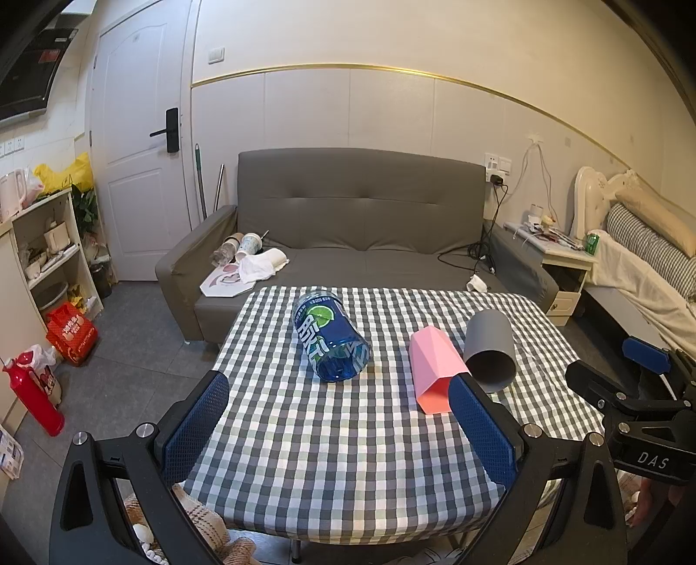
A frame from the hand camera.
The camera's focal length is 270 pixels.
> nearer the camera? the spot at pixel 303,127 or the spot at pixel 555,365
the spot at pixel 555,365
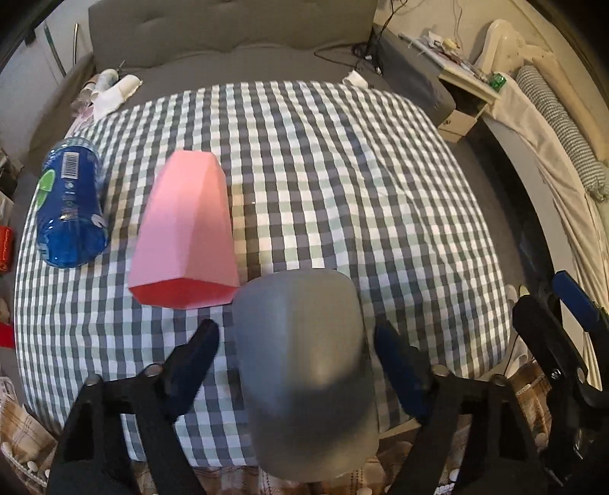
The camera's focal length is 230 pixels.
> nearer the camera? the spot at pixel 103,200 or the spot at pixel 162,270
the spot at pixel 162,270
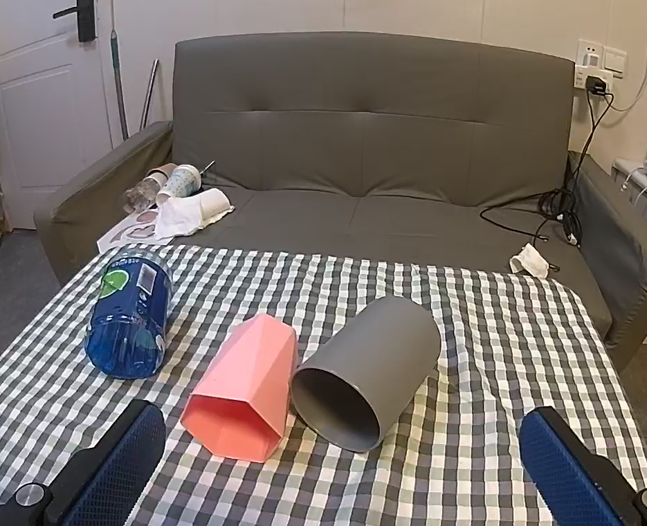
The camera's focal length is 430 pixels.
> nearer the camera? the spot at pixel 507,497 or the spot at pixel 562,372
the spot at pixel 507,497
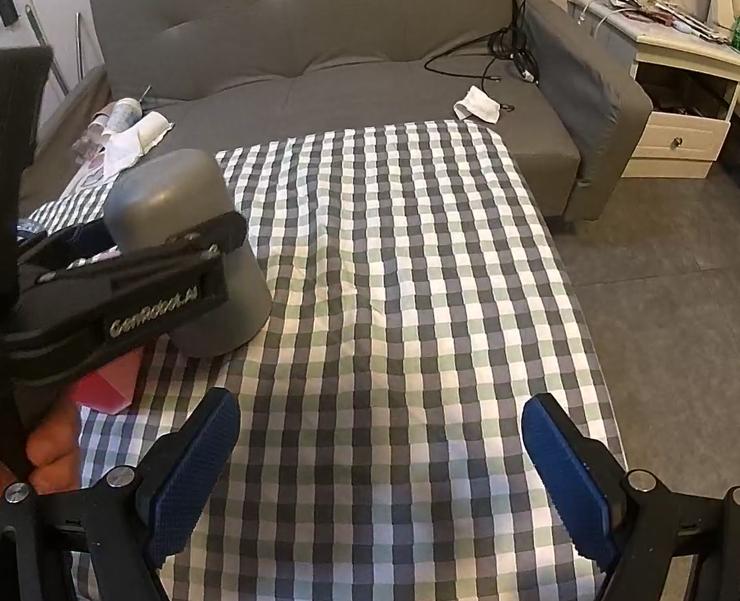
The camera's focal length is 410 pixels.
> nearer the camera? the spot at pixel 709,275 or the spot at pixel 237,487
the spot at pixel 237,487
